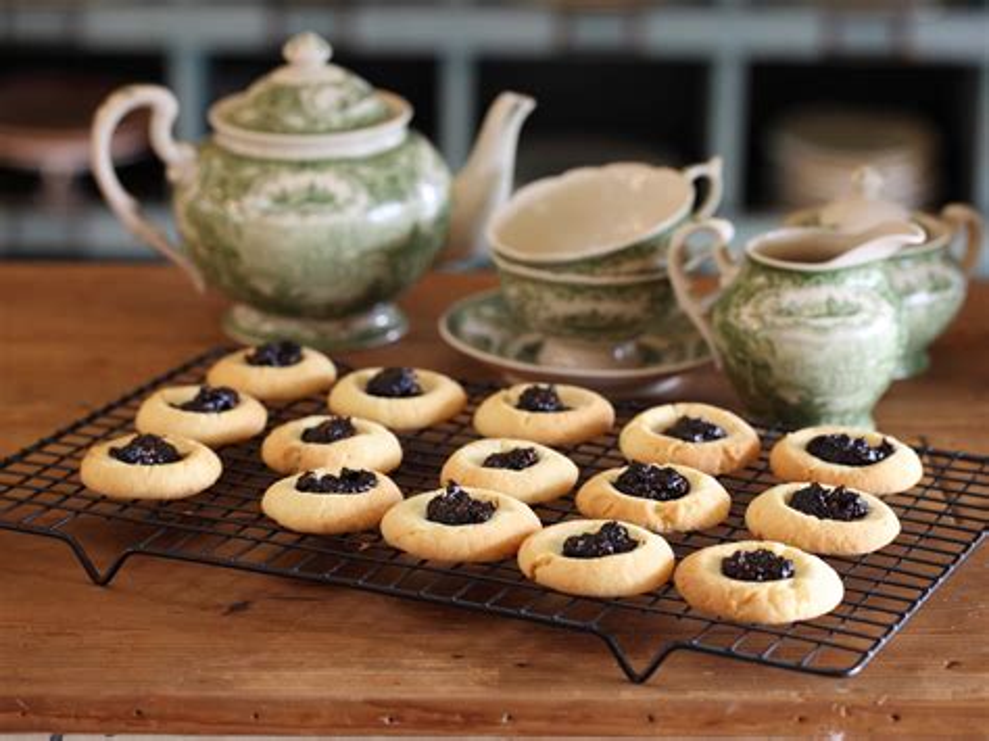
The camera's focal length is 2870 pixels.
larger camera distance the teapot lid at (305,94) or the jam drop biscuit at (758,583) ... teapot lid
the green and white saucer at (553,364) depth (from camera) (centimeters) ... 144.2
